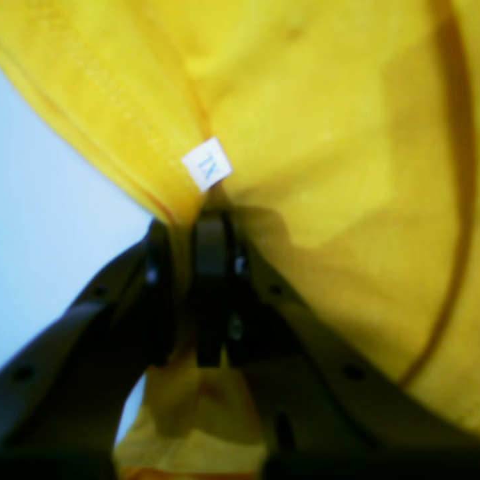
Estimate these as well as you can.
how wide the small white size tag at column 208, row 164 is (centimetres)?
About 1.2 centimeters, judging by the image.
How far does the camera sit from the small white size tag at column 208, row 164 (centimetres)?
The camera is 11.1 centimeters from the small white size tag at column 208, row 164.
